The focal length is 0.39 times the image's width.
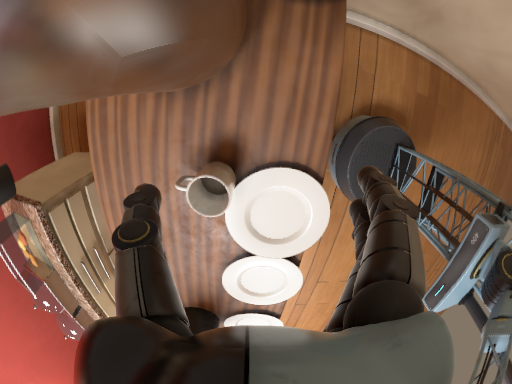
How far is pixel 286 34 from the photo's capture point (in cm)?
31.6

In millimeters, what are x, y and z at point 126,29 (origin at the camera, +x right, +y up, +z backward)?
(-75, 94, -70)

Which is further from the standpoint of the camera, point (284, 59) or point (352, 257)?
point (352, 257)

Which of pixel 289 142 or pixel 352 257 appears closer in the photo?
pixel 289 142

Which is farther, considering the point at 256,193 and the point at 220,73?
the point at 256,193

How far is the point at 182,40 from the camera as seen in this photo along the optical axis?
130 millimetres

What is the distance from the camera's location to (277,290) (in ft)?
2.03

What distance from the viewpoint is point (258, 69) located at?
1.157ft

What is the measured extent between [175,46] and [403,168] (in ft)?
4.29

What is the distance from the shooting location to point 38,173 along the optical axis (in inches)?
31.23

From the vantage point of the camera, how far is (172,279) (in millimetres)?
81

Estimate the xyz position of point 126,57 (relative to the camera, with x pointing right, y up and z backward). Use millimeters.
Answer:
(-90, 94, -96)

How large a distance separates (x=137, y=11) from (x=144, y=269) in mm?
135

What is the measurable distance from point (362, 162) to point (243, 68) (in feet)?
3.01

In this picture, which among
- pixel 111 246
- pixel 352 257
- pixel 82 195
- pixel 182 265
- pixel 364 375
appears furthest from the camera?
pixel 352 257

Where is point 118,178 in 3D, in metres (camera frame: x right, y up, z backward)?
(-0.383, 0.038, -0.463)

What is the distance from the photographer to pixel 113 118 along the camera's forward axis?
0.39 m

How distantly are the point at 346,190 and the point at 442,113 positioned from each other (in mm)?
1245

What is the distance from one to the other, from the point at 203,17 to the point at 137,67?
0.232 ft

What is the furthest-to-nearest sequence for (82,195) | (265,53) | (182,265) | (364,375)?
1. (82,195)
2. (182,265)
3. (265,53)
4. (364,375)

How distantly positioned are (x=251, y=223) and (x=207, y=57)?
1.270 feet

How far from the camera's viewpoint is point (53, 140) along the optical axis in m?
1.16

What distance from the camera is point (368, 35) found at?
0.91m
